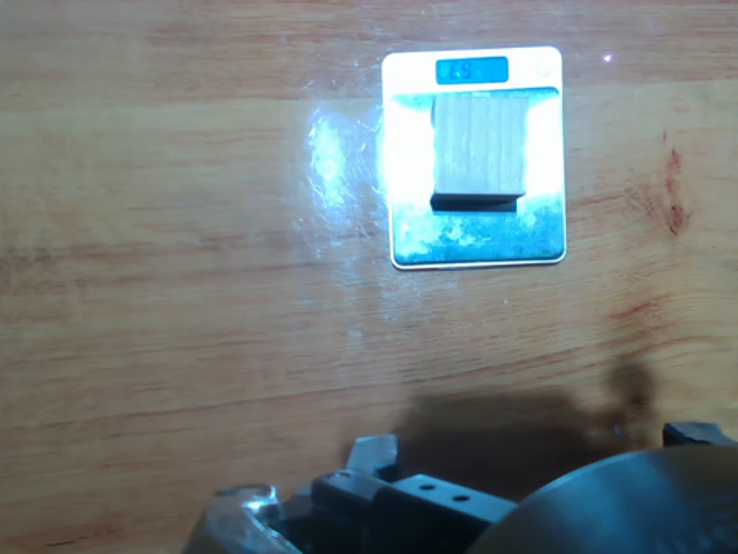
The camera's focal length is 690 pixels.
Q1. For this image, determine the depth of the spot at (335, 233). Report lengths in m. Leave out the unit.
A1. 0.427

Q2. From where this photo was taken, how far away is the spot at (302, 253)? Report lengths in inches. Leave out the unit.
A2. 16.9

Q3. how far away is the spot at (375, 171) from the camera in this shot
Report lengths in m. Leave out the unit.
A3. 0.425

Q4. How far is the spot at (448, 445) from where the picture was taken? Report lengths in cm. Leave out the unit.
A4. 42.6

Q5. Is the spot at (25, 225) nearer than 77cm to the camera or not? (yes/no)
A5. yes

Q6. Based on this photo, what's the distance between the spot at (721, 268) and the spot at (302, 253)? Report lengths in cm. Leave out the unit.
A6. 25.6

